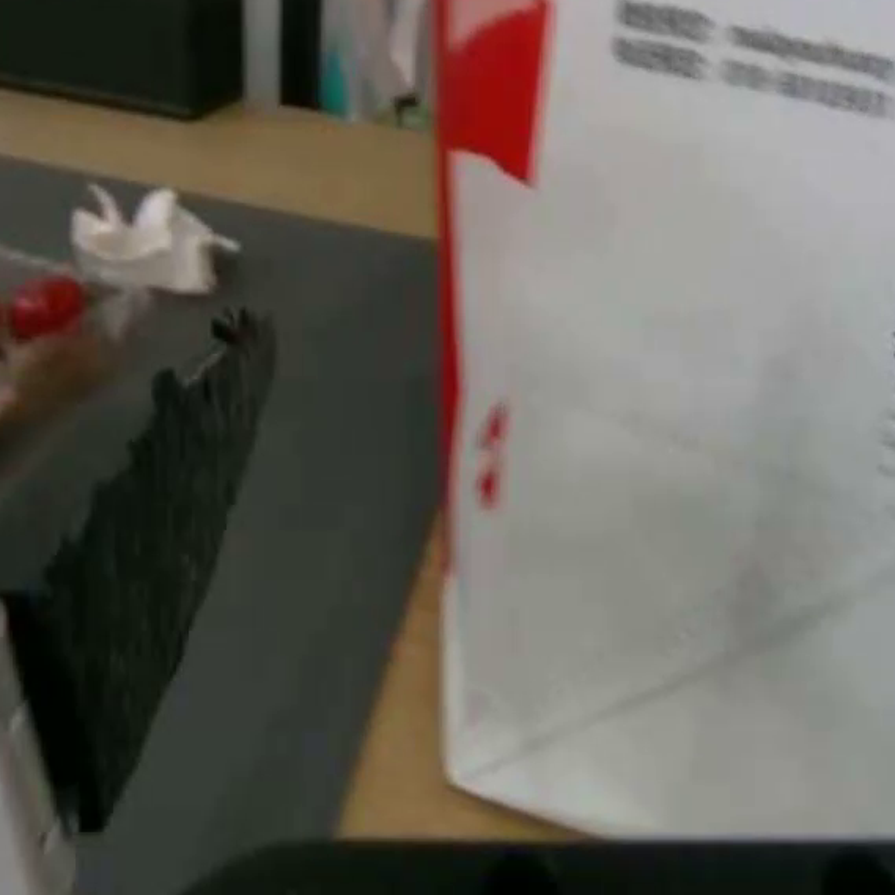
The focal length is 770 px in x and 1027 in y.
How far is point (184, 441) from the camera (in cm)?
10.2
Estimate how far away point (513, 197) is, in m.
0.19
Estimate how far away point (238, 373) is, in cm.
11.7
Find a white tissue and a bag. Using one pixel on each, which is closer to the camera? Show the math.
White tissue: pixel (164, 252), depth ≈ 41.8 cm
Bag: pixel (825, 60), depth ≈ 15.6 cm
Depths: 15.6 < 41.8
Closer to the camera: bag
